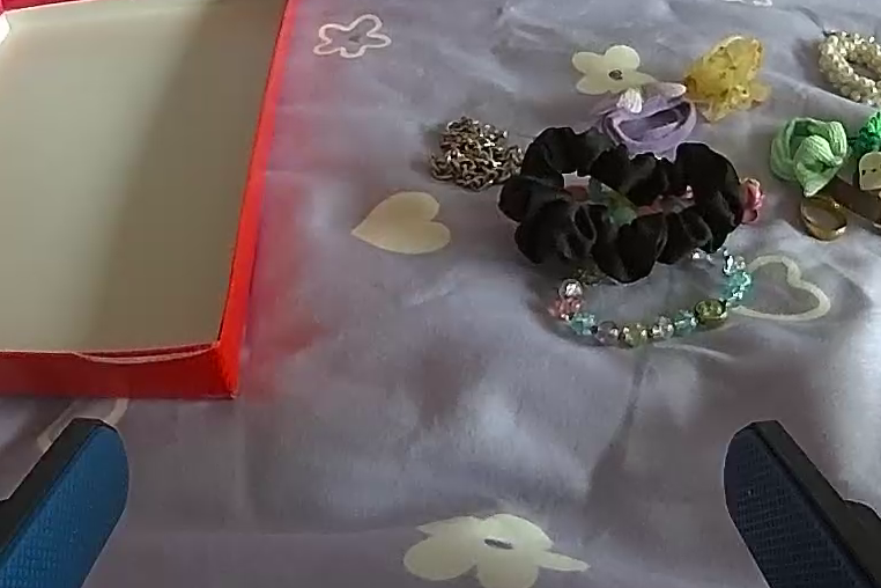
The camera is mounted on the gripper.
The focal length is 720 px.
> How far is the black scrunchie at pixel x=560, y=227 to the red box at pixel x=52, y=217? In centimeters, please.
Roughly 21.5 cm.
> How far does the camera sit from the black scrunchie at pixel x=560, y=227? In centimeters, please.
Roughly 23.7 cm.
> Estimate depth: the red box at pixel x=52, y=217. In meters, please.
Roughly 0.284 m.
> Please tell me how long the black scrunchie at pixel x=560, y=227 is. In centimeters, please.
Roughly 8.8 cm.
